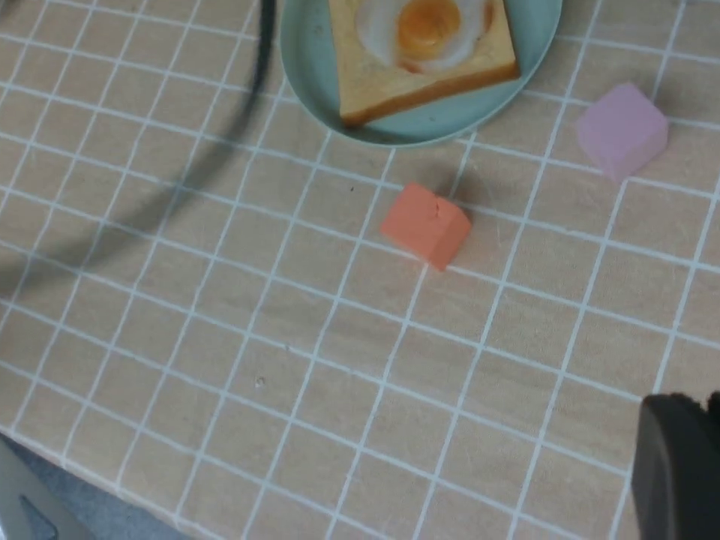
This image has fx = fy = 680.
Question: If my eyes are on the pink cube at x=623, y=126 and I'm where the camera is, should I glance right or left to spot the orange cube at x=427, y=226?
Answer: Left.

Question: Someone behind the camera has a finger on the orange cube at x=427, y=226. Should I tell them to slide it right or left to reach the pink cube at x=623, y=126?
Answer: Right.

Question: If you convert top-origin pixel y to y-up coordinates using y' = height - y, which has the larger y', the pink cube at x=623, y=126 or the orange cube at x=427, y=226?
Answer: The pink cube.

